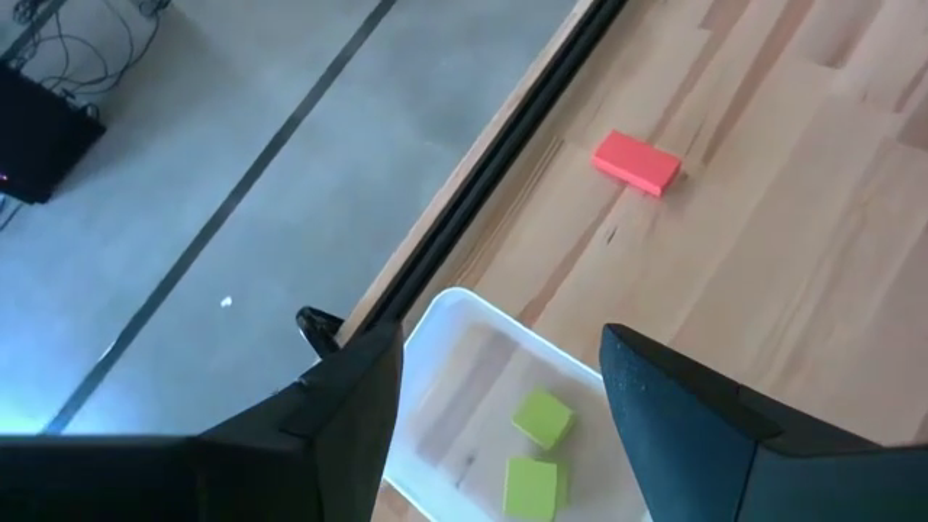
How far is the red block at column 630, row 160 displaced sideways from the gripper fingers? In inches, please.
4.6 in right to line up with the red block at column 630, row 160.
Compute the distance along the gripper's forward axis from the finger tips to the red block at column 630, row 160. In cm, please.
27.8 cm in the pointing direction.
